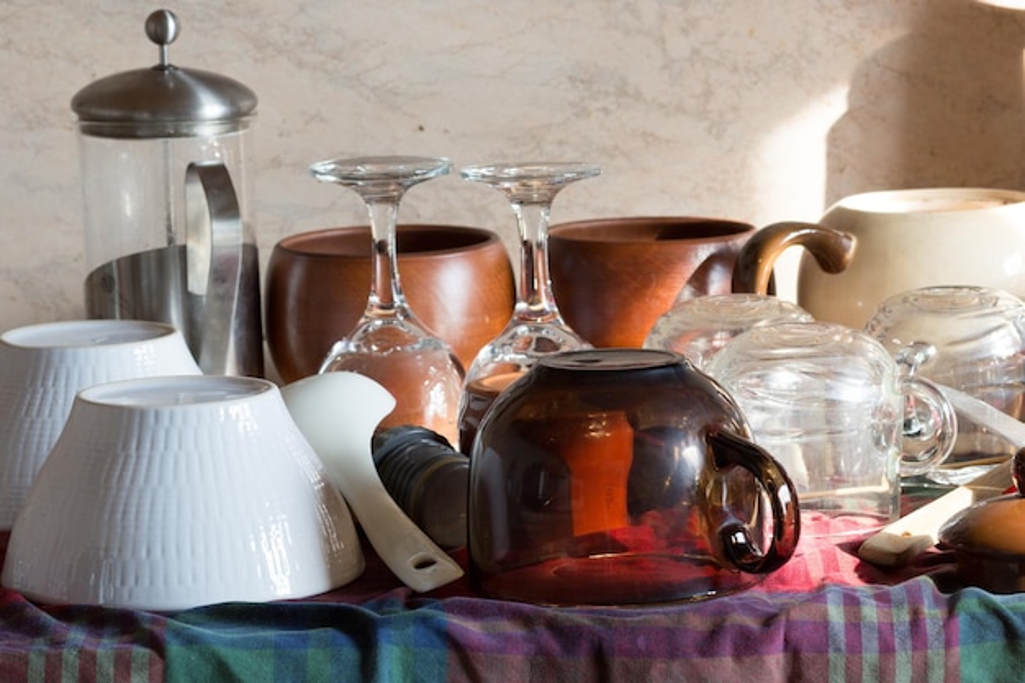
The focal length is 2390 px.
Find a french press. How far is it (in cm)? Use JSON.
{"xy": [172, 203], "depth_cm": 134.0}
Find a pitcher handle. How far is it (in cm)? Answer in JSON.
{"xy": [213, 261], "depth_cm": 128.8}
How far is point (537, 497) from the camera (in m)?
0.96
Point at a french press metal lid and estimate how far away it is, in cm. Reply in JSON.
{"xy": [162, 97], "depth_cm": 128.9}
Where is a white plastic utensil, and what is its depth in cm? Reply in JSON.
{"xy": [356, 474], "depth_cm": 104.7}
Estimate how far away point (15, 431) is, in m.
1.05
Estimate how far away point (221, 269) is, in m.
1.29
